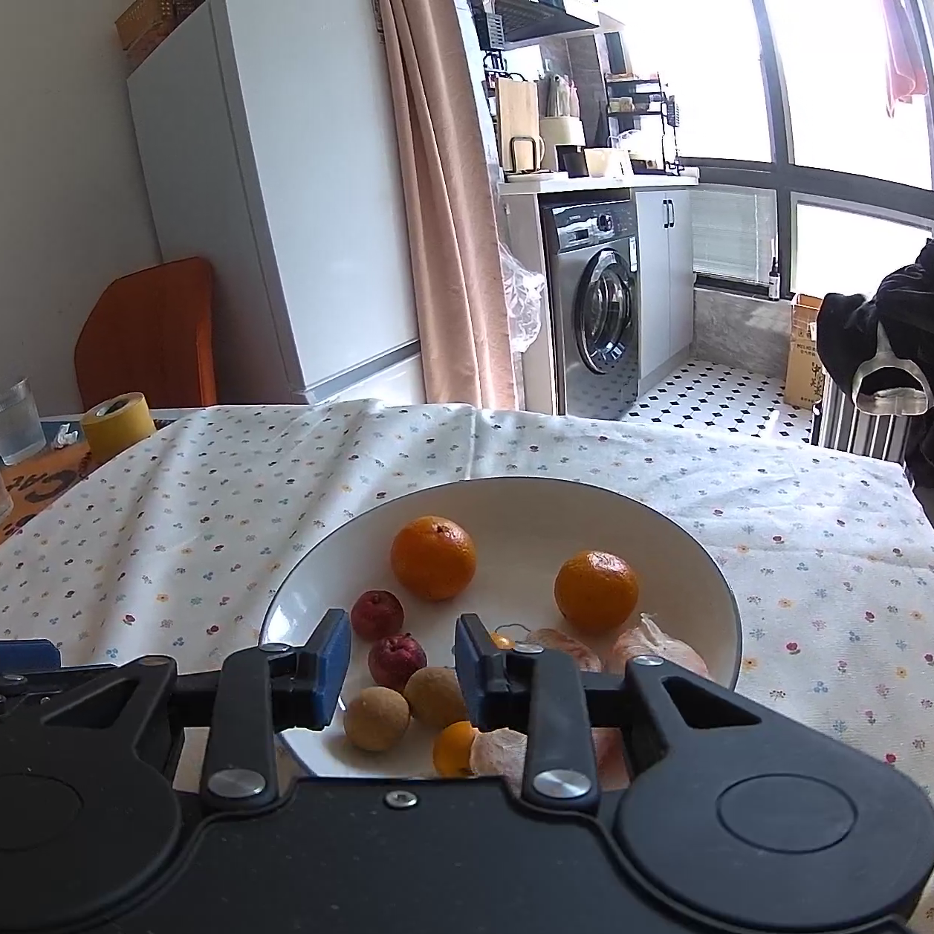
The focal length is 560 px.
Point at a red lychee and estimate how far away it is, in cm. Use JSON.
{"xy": [397, 662], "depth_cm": 22.2}
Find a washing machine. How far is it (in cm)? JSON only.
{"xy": [597, 313], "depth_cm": 171.5}
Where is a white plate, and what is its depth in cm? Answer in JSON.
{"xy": [667, 536], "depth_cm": 25.1}
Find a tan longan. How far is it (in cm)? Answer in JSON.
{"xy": [435, 695], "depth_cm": 20.9}
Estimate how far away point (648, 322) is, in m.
2.014
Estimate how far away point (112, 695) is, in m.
0.077
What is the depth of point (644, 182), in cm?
170.6
